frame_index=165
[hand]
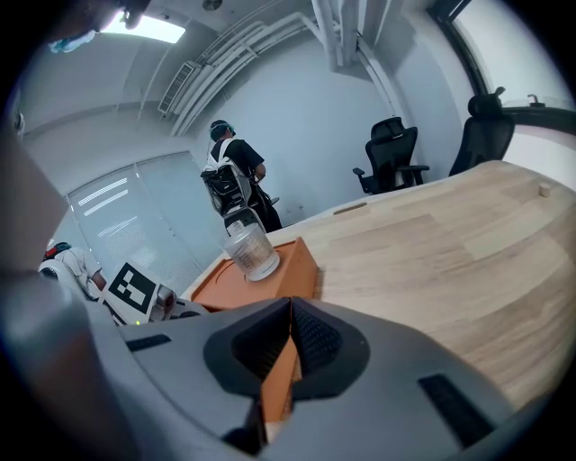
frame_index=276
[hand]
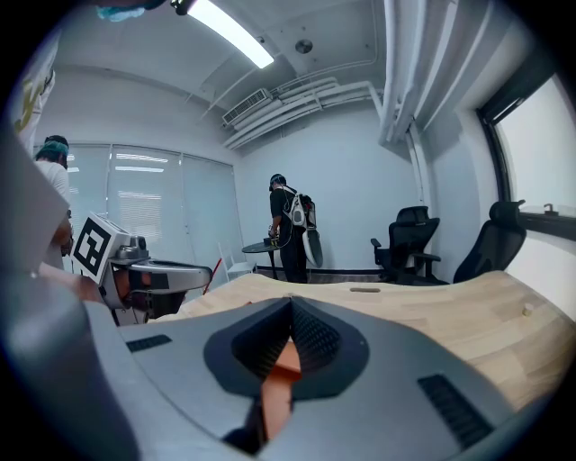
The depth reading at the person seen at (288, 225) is 1.44 metres.
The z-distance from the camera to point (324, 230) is 2.17 metres.
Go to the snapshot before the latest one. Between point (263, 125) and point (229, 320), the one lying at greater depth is point (263, 125).
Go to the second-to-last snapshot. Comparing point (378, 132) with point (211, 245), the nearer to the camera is point (378, 132).
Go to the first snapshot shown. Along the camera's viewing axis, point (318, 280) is 0.25 metres out.
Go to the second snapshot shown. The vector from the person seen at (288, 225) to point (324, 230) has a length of 0.94 metres.
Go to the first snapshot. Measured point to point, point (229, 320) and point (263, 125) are 2.40 metres apart.
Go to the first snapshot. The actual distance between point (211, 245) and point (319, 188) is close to 2.07 metres.
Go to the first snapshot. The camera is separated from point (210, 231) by 2.24 metres.
